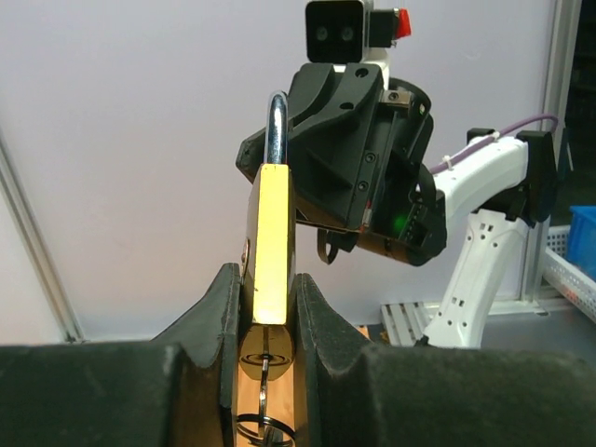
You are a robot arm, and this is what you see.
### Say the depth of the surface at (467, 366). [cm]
3.9 cm

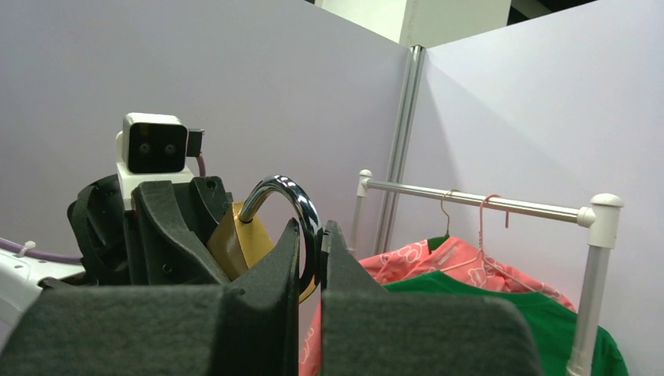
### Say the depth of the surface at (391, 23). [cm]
161.7 cm

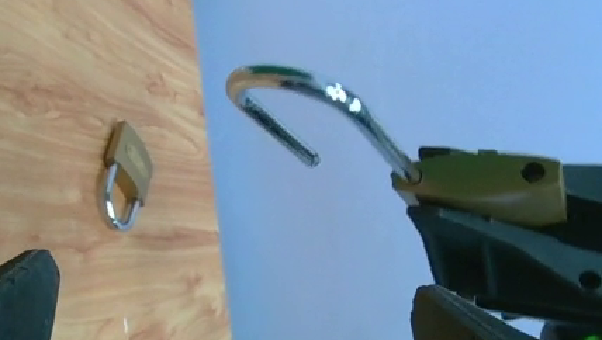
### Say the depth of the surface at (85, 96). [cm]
51.9 cm

